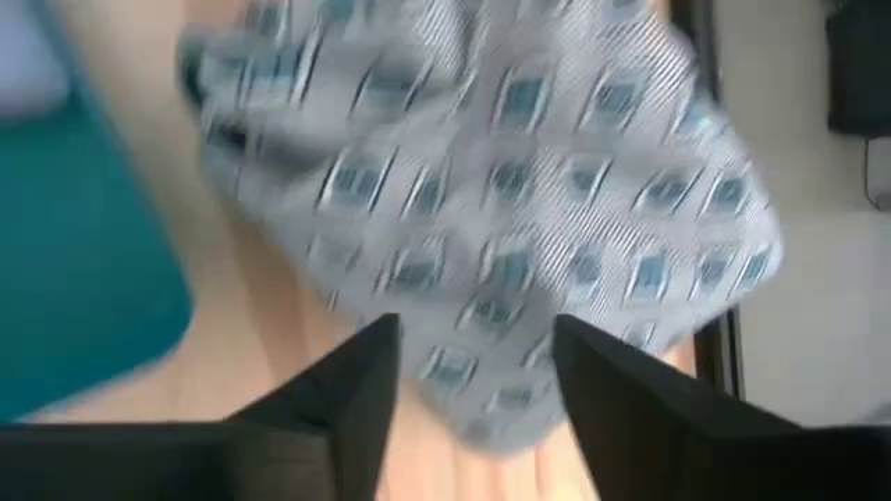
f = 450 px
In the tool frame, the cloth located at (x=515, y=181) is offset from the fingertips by 14 mm right, 26 mm up and 51 mm forward.
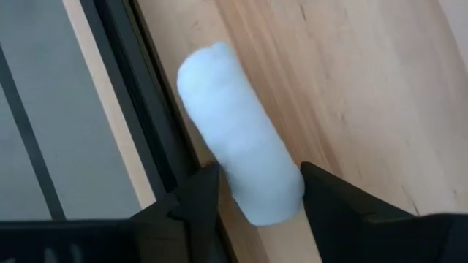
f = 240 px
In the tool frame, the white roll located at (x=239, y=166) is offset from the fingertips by 9 mm left, 11 mm up and 12 mm back.
